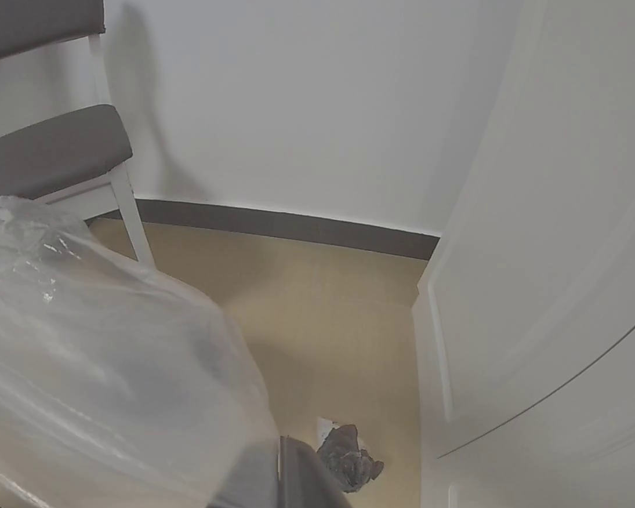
Estimate the camera's range to pixel (449, 378). (Unit: centimeters) Digits only.
44.8

Is pixel (407, 391) nearer than 100 cm to the camera or not?
yes

how far away is pixel (176, 24) from the camera in this shot
(Unit: centimeters) Digits only.
54.1

distance from camera to pixel (280, 283)? (Unit: centimeters) Digits only.
77.4

